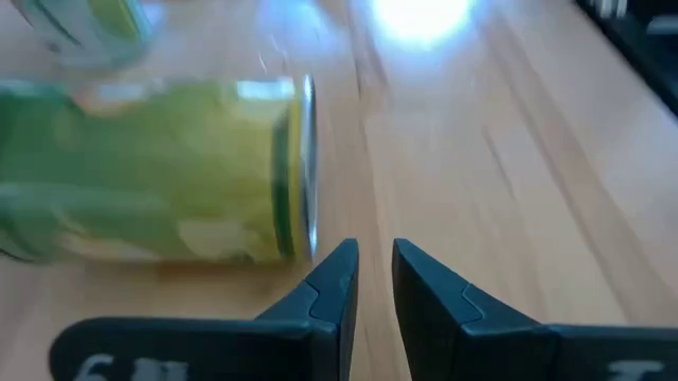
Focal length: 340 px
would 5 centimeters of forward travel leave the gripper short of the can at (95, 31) Yes
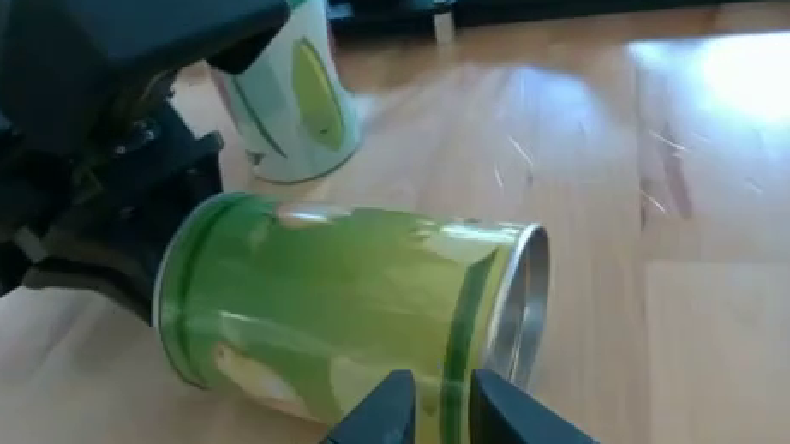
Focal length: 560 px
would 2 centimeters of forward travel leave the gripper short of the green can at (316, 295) Yes
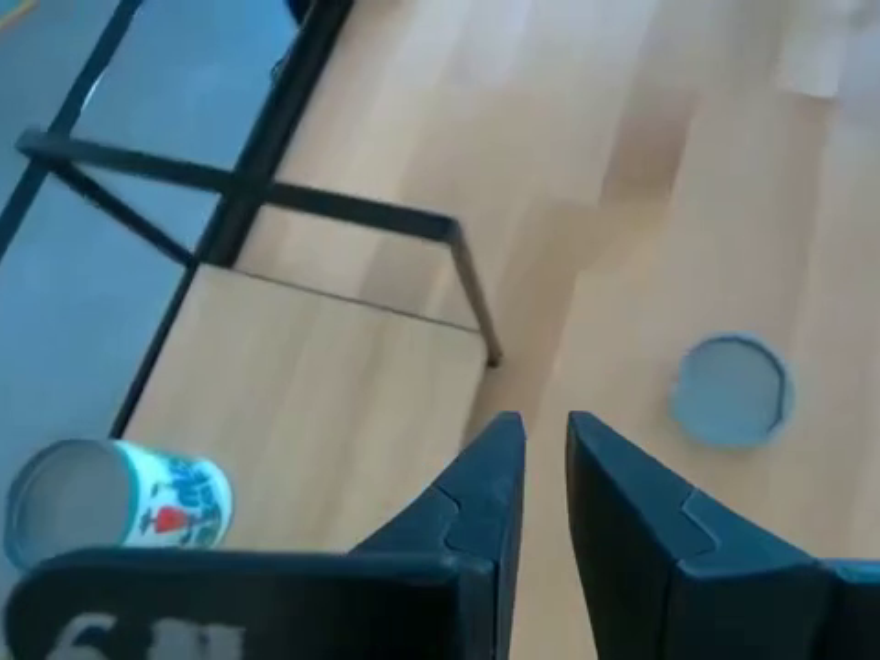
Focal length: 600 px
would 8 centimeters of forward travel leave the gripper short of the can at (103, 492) Yes
